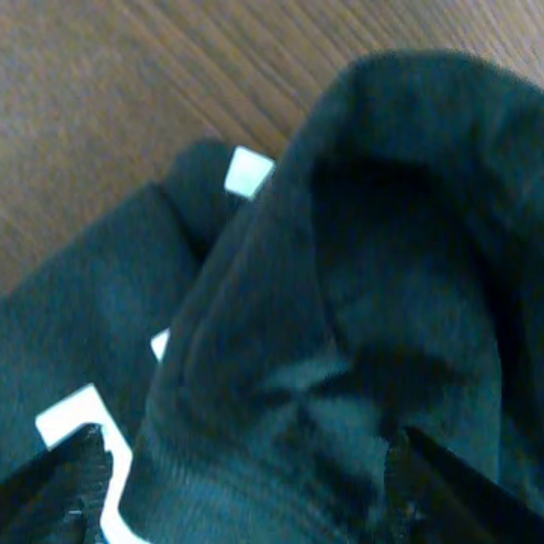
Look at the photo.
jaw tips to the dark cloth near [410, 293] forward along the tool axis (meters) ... 0.020
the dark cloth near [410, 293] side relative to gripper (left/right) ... right
